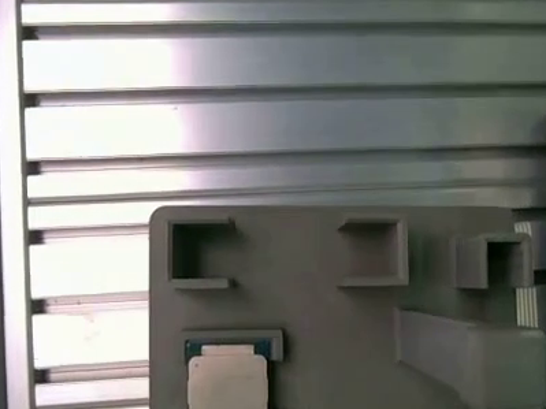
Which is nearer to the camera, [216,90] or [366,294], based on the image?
[366,294]

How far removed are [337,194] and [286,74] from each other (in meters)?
0.079

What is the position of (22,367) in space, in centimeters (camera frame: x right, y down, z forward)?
(-14.1, 9.2, 31.1)

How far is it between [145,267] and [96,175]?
60mm

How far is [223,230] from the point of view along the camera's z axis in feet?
1.042

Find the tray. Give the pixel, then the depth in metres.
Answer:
[337,334], 0.309 metres

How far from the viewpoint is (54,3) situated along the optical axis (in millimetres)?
341

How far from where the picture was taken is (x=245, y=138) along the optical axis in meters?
0.331

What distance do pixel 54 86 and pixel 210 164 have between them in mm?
100

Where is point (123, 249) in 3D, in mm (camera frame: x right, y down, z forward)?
(-86, 27, 321)

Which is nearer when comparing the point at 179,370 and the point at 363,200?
the point at 179,370

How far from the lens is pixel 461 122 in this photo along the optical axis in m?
0.334

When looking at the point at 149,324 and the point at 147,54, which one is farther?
the point at 147,54

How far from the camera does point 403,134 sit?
1.091 feet

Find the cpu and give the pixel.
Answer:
(225,389)

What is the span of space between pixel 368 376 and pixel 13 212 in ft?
0.739

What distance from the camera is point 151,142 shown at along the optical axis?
33.0 centimetres

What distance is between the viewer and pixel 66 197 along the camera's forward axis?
326 millimetres

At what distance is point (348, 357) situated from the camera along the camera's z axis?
30.8 cm
